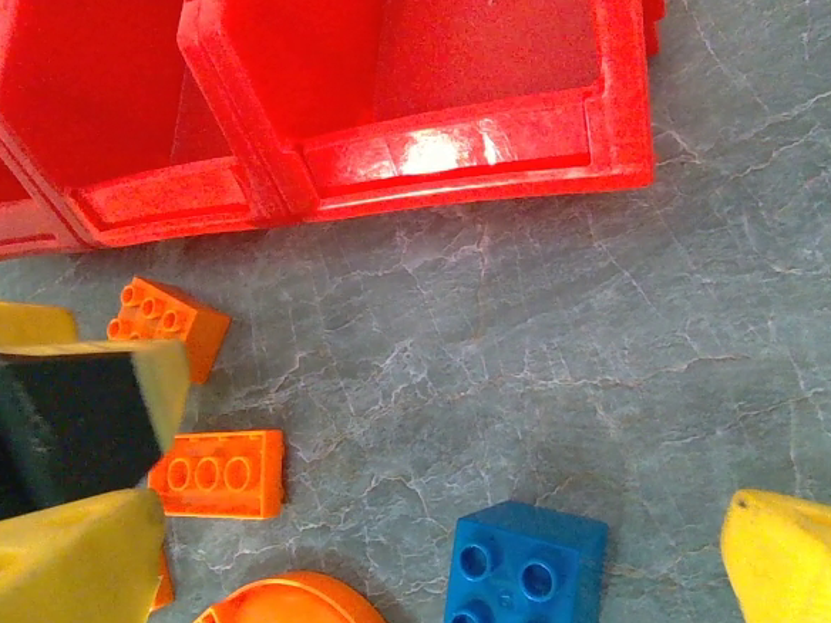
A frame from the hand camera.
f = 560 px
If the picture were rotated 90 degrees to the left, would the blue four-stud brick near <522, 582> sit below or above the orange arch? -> above
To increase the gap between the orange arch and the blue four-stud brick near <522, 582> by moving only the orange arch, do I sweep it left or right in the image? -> left
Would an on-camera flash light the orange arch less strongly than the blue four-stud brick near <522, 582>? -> yes
